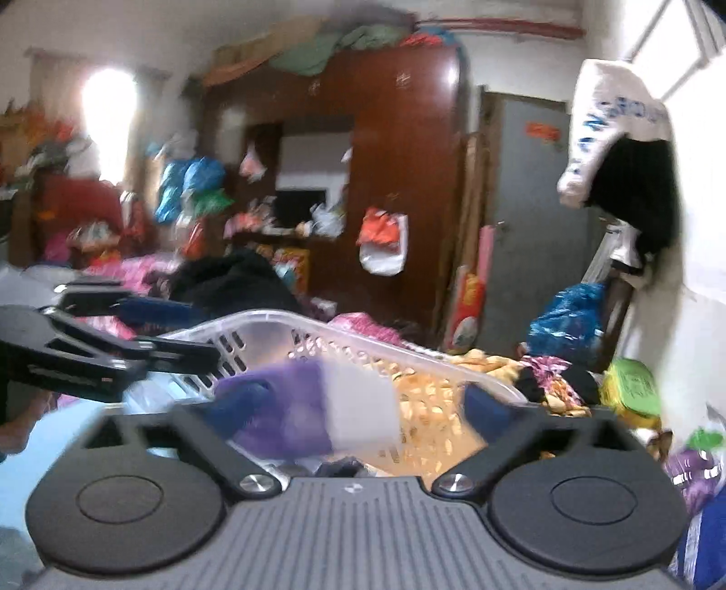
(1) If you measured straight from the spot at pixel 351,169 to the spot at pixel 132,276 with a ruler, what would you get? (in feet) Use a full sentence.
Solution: The segment joining the spot at pixel 351,169 and the spot at pixel 132,276 has a length of 5.7 feet.
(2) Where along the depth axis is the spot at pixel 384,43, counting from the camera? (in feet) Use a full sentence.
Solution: The spot at pixel 384,43 is at a depth of 6.9 feet.
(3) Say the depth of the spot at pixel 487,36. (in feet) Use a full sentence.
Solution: In camera coordinates, the spot at pixel 487,36 has a depth of 7.2 feet.
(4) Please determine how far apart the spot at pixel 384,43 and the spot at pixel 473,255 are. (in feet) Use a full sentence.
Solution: The segment joining the spot at pixel 384,43 and the spot at pixel 473,255 has a length of 6.2 feet.
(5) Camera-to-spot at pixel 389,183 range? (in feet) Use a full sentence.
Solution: The spot at pixel 389,183 has a depth from the camera of 7.8 feet.
